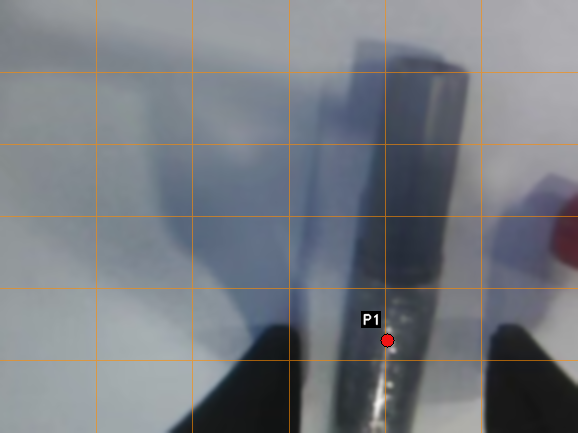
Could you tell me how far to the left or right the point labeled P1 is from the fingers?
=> I'd say 0.1 cm to the left.
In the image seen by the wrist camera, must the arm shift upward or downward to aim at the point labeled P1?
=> Shift up.
